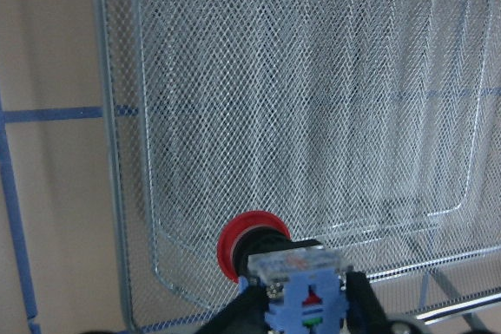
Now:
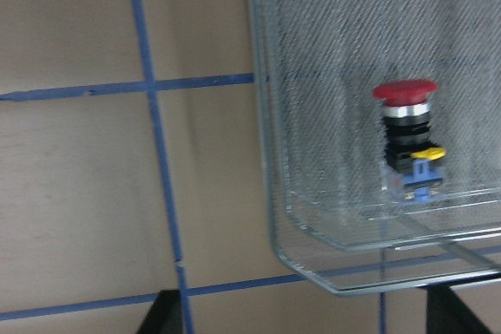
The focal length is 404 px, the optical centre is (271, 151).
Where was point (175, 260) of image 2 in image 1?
[29, 317]
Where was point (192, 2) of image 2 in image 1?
[50, 23]
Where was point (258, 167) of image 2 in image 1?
[130, 207]
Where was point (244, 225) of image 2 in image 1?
[114, 271]
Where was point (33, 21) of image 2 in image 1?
out of view
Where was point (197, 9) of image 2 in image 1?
[56, 33]
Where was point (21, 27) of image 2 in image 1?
out of view
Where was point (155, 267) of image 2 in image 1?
[3, 327]
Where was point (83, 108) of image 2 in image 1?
out of view
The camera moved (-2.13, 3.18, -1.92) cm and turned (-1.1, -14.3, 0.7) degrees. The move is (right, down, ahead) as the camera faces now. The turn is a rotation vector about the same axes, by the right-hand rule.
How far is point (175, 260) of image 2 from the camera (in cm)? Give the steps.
Match in image 1: (29, 317)
Lens distortion: small
Without the rotation = (29, 317) rotated by (1.1, 14.3, -0.7) degrees = (153, 293)
Disparity in y = 293 - 260 = 33 px
Pixels from centre = 293 - 151 = 142 px
Depth = (focal length * move down - pixels from centre * move ahead) / disparity = (404 * 3.18 - 142 * (-1.92)) / 33 = (1284.72 - (-272.64)) / 33 = 1557.36 / 33 = 47.2 cm
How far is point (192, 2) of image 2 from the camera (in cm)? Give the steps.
Match in image 1: (50, 23)
Lens distortion: small
Without the rotation = (50, 23) rotated by (1.1, 14.3, -0.7) degrees = (165, 29)
Disparity in x = 165 - 192 = -27 px
Pixels from centre = 165 - 271 = -106 px
Depth = (focal length * move right - pixels from centre * move ahead) / disparity = (404 * (-2.13) - (-106) * (-1.92)) / (-27) = (-860.52 - 203.52) / (-27) = -1064.04 / (-27) = 39.4 cm
